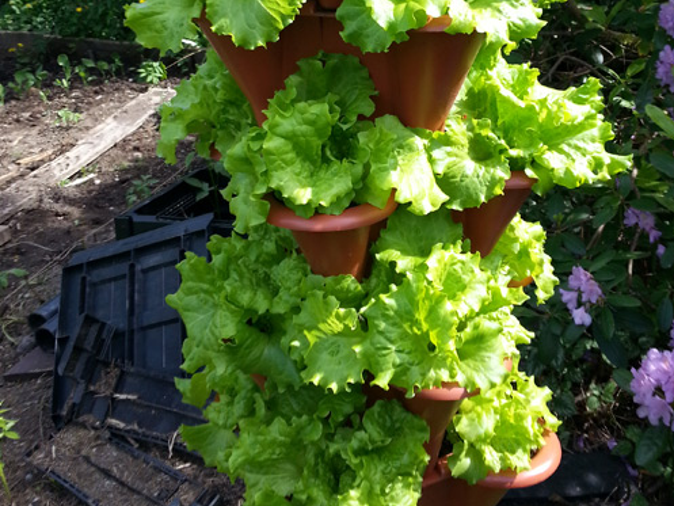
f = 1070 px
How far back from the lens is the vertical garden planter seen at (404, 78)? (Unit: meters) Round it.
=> 1.06 metres
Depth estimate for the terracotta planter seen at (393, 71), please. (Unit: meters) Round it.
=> 1.07 metres
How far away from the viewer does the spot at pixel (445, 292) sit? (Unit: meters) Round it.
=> 1.06 metres
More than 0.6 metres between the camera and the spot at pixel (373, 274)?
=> yes
